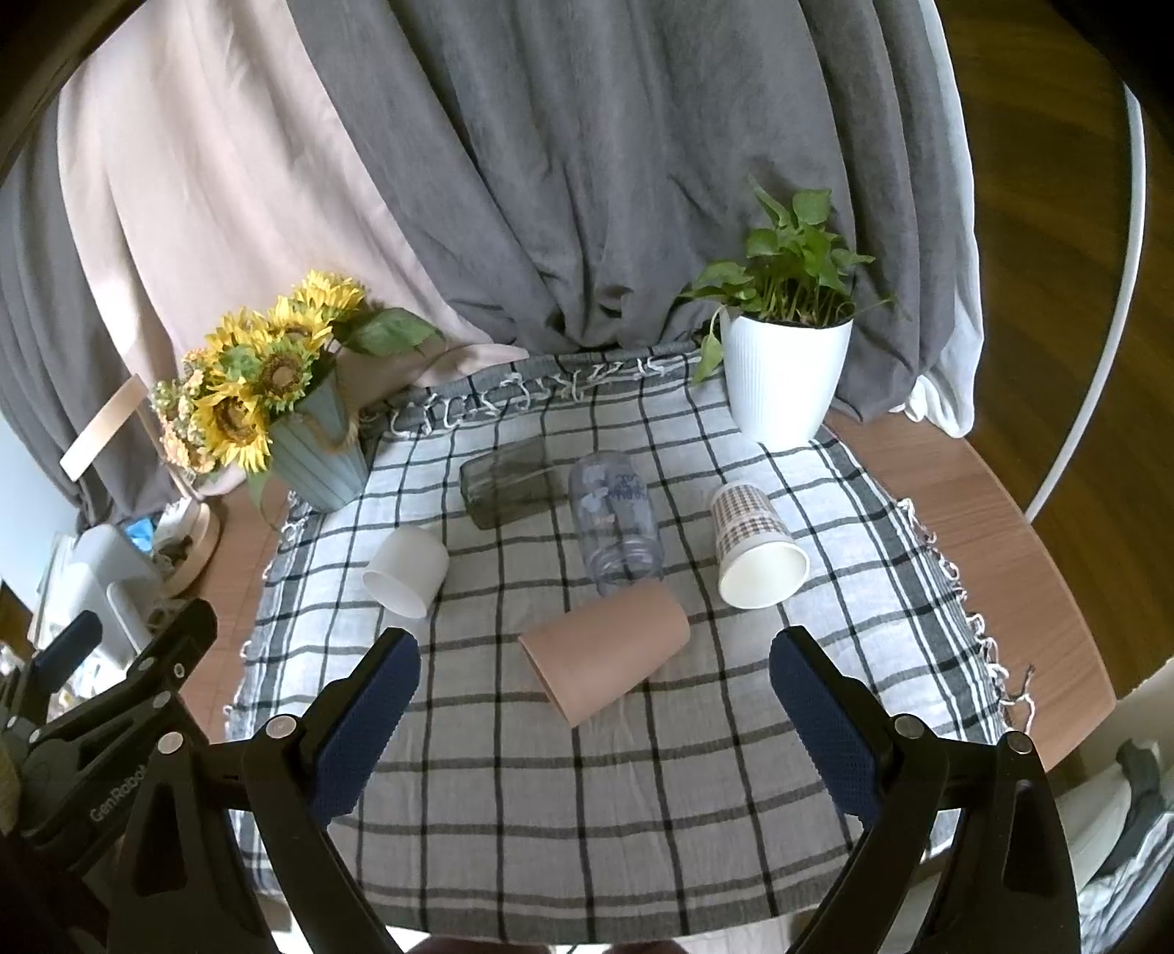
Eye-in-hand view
- Which way should the brown-patterned paper cup at (764,564) slide to reach the farther side edge of the photo, right or left?
[A] right [B] left
- B
- A gripper sweeps horizontally across the image from the left edge to the right edge. Which does it pass first, the tan cup at (605,647) or the white cup at (405,571)?
[A] the white cup [B] the tan cup
- A
- A curtain drawn across the picture starting from the left side would cover which first, the tan cup at (605,647) or the white cup at (405,571)?
[A] the white cup [B] the tan cup
- A
